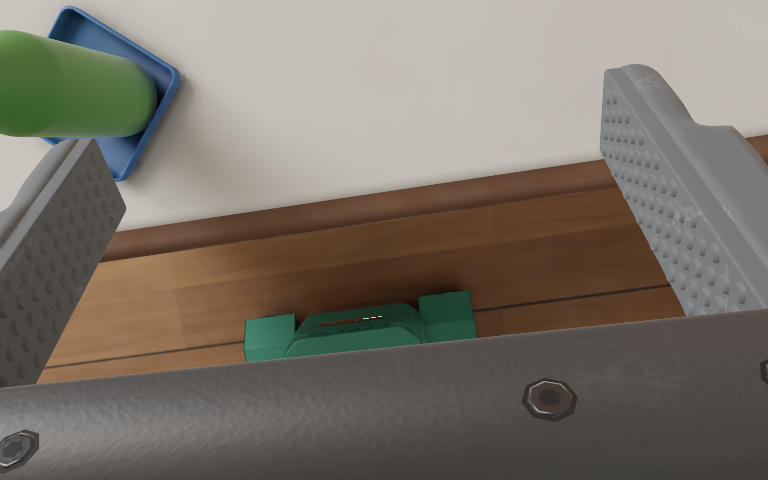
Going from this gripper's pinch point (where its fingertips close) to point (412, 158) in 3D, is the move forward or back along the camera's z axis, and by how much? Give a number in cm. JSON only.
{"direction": "forward", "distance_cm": 46.6}

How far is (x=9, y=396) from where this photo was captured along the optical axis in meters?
0.07

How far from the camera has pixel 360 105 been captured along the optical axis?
2.011 ft

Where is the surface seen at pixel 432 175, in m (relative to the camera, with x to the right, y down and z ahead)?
(0.045, -0.060, 0.619)

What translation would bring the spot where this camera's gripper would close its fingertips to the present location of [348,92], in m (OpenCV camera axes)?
(-0.025, -0.113, 0.461)

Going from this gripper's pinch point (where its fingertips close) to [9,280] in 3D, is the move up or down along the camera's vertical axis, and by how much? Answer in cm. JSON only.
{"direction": "down", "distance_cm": 2.9}

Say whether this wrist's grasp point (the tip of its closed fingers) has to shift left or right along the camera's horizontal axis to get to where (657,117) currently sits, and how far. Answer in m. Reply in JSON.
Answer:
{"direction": "right", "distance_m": 0.057}

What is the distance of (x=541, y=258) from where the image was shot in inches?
55.16

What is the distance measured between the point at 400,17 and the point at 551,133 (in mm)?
171

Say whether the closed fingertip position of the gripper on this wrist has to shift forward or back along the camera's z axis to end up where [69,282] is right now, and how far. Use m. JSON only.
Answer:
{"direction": "back", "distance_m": 0.020}

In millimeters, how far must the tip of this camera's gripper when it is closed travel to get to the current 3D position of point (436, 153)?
471

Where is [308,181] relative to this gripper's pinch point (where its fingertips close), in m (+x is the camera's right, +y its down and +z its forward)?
(-0.063, -0.033, 0.476)

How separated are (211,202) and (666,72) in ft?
1.41

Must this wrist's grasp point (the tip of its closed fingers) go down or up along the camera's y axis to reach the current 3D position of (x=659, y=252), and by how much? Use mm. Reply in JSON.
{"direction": "down", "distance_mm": 24}

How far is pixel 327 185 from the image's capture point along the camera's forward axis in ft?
2.05

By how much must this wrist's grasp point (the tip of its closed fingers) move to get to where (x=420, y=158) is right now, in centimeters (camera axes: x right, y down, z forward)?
(4.1, -5.3, 46.6)

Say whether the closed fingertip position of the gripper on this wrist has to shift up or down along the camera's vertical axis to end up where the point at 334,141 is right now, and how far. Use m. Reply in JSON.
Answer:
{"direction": "up", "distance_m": 0.069}

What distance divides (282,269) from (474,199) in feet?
2.87

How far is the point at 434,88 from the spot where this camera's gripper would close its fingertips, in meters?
0.47

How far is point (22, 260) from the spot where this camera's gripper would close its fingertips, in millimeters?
70
